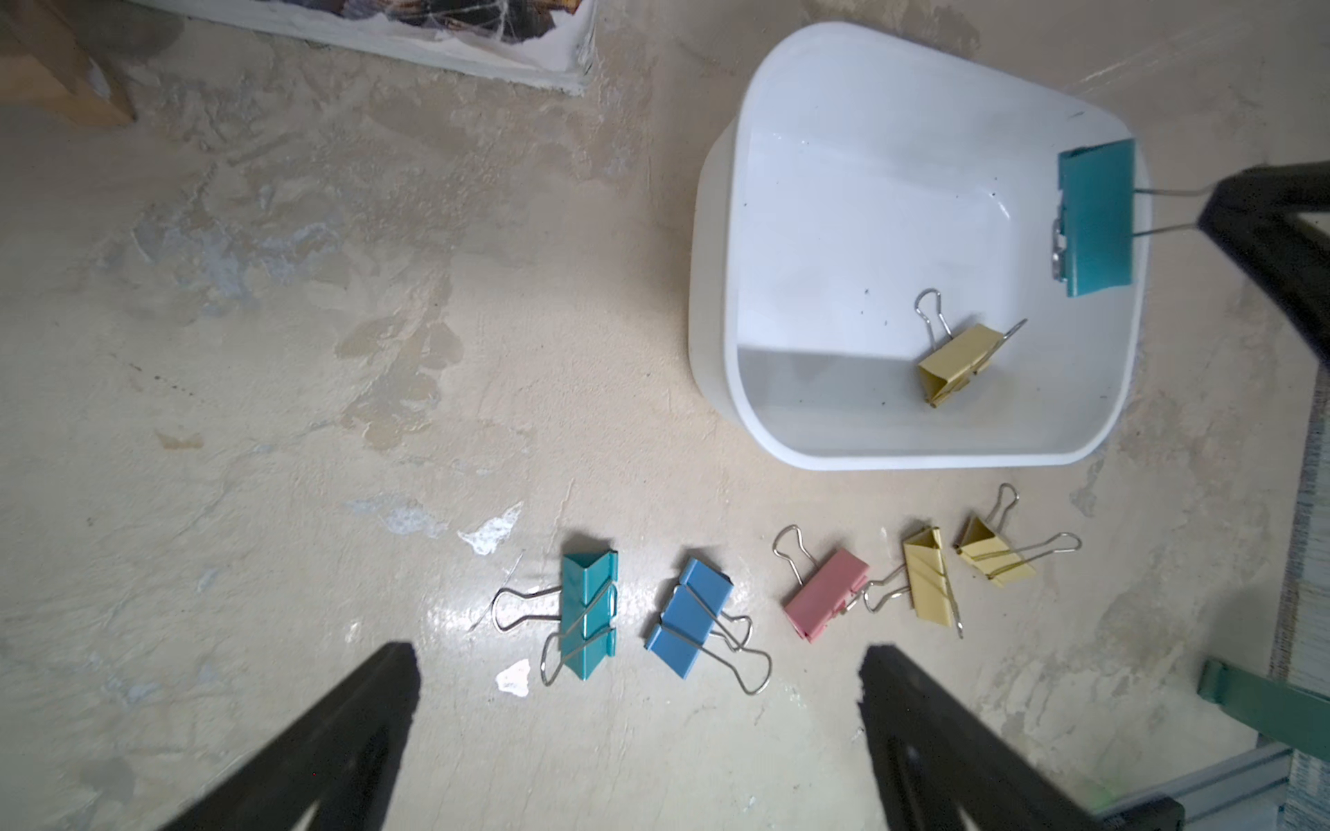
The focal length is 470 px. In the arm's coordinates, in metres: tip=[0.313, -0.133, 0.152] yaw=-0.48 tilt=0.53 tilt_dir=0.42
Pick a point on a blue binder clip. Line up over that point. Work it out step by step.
Blue binder clip: pixel (695, 610)
Going straight down, the gripper lands at: (546, 500)
Offset right in the image ≈ 0.072 m
Offset up in the image ≈ -0.056 m
Image right, in the arm's axes = (cos(yaw), sin(yaw)) = (cos(-0.48), sin(-0.48)) = (0.887, -0.462)
Image up, in the arm's axes = (-sin(yaw), cos(yaw)) = (0.462, 0.887)
Move = offset right × image right + offset up × image up = 0.072 × (0.887, -0.462) + (-0.056) × (0.462, 0.887) = (0.038, -0.083) m
Goal = tip + move = (0.313, -0.133) + (0.038, -0.083) = (0.351, -0.216) m
Length of the move = √(0.038² + (-0.083)²) = 0.091 m
Lined up to begin with (within 0.02 m)? 0.091 ≥ 0.02, so no
